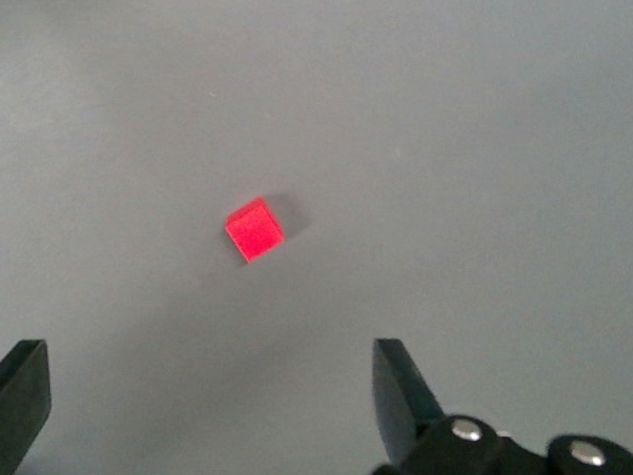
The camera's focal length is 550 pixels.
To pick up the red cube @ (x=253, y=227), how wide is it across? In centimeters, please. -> 4.0 centimeters
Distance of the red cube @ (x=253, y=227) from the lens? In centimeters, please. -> 46.0 centimeters
